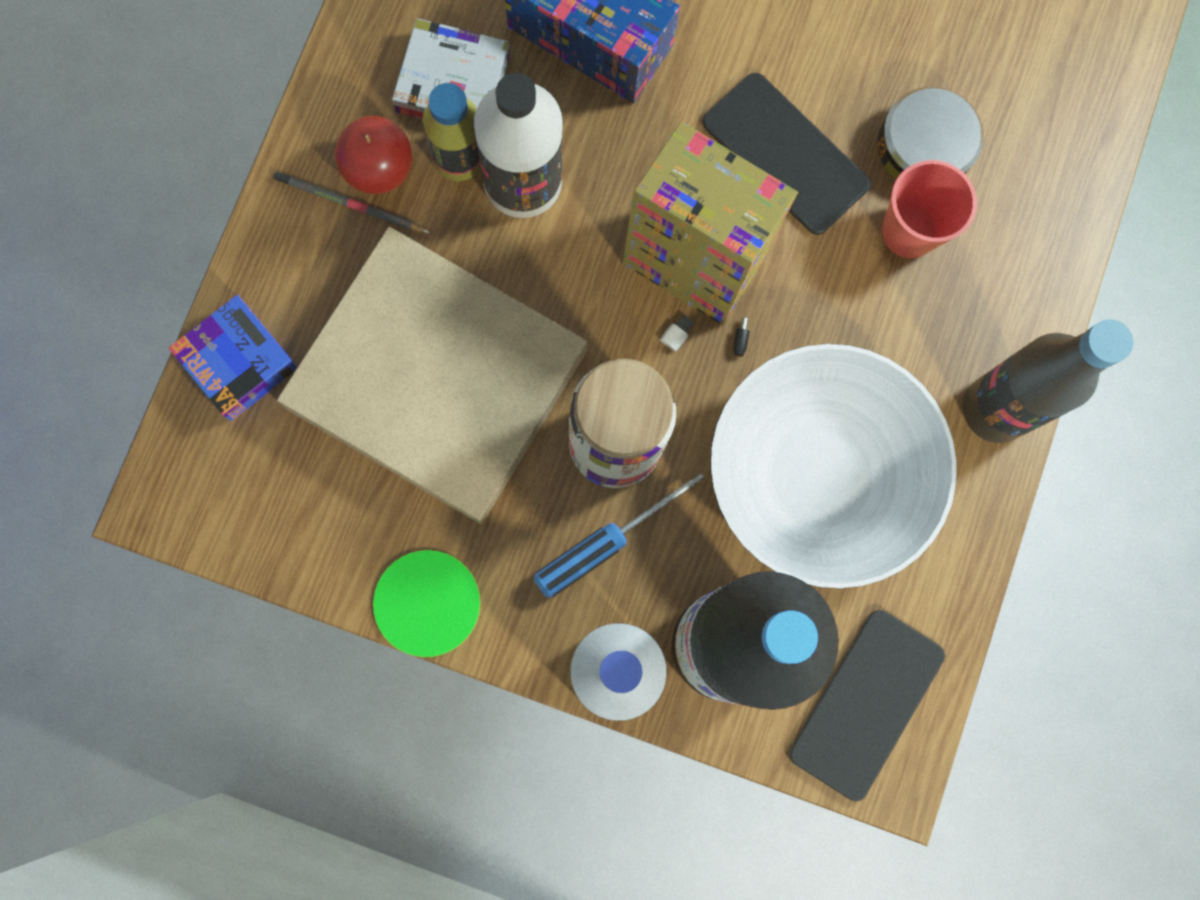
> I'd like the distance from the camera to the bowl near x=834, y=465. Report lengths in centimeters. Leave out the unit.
108.8
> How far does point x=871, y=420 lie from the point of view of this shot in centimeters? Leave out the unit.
108.5
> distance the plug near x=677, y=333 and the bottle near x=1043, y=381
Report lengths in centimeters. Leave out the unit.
30.2
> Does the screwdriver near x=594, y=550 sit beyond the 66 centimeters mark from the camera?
yes
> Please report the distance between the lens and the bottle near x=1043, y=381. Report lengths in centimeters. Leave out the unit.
94.6
